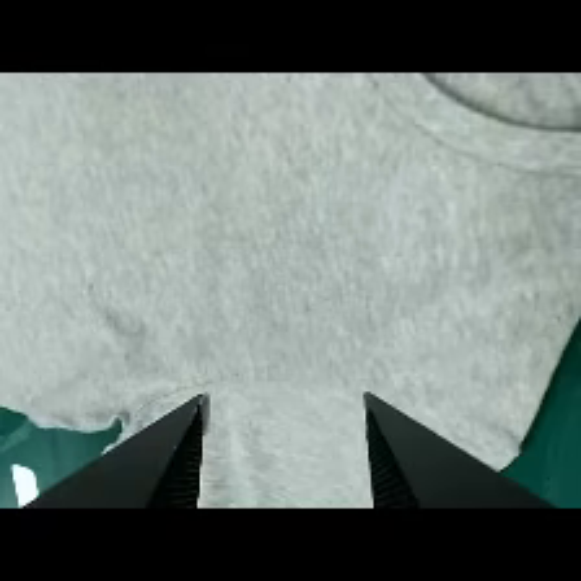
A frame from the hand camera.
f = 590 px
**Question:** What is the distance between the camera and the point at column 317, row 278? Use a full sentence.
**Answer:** The point at column 317, row 278 lies at roughly 26.6 centimetres from the camera.

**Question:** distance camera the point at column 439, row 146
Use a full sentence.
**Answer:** The estimated depth of the point at column 439, row 146 from the camera is 22.7 centimetres.

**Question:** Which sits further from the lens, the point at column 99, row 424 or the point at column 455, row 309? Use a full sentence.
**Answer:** Of the two, the point at column 455, row 309 and the point at column 99, row 424, the farther is the point at column 99, row 424.

